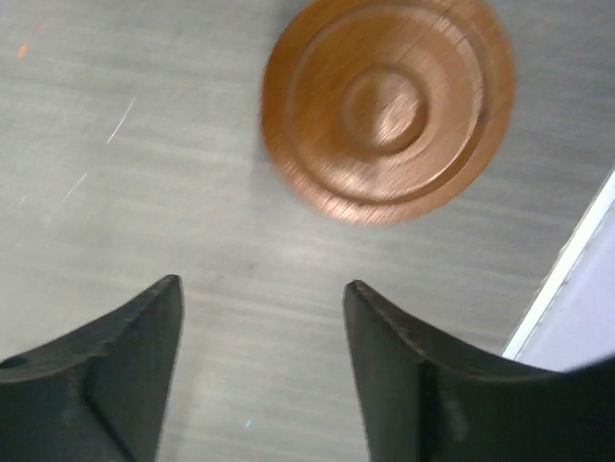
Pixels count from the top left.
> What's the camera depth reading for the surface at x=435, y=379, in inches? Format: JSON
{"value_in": 2.6}
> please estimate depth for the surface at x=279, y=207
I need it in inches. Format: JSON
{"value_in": 8.6}
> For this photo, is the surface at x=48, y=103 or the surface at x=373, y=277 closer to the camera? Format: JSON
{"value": "surface at x=48, y=103"}
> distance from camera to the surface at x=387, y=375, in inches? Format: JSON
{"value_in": 3.6}
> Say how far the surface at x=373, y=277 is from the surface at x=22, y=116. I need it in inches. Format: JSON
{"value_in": 8.0}
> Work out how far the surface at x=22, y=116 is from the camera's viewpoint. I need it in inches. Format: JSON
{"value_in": 7.8}
